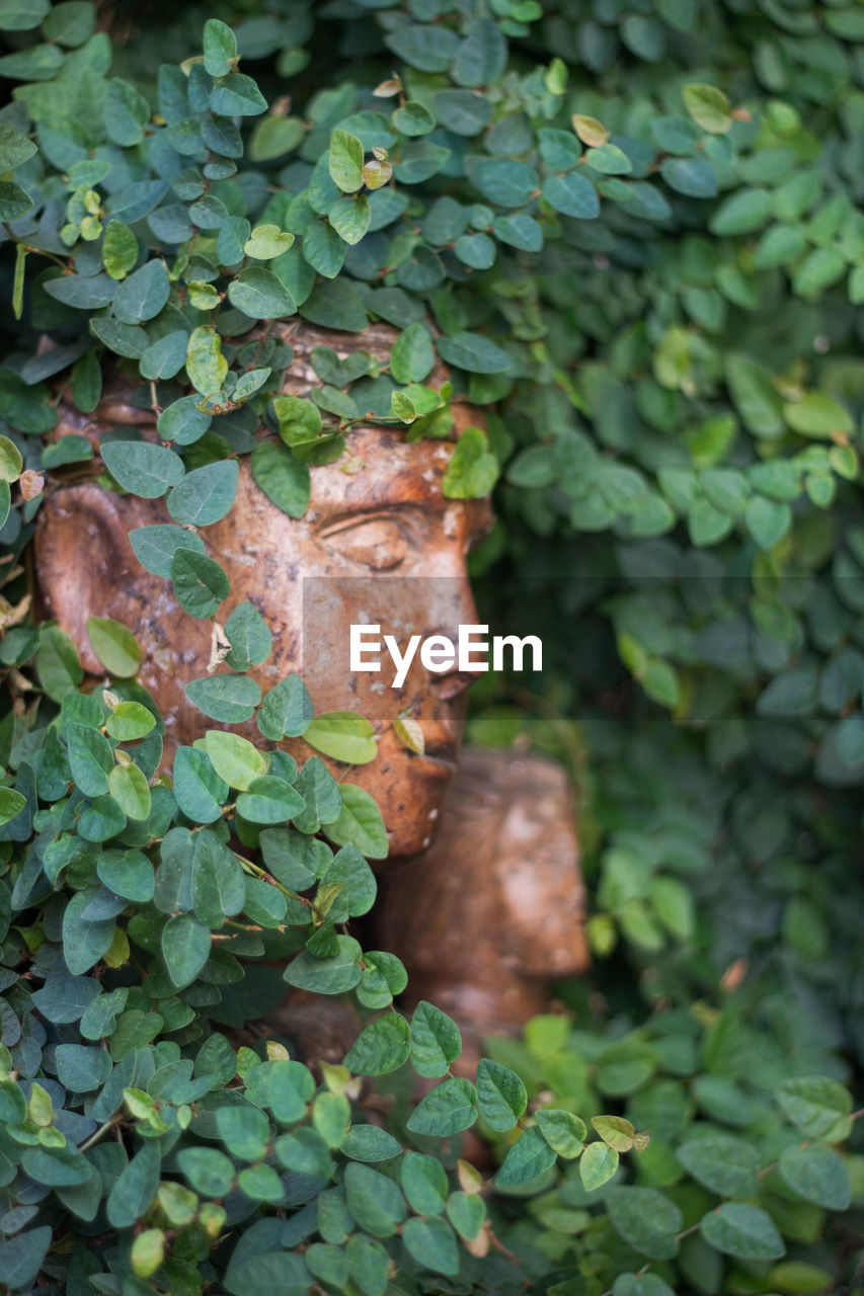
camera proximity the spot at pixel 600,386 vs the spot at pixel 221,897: The spot at pixel 221,897
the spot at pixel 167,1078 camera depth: 556 mm
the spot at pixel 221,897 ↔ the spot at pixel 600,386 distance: 364 mm
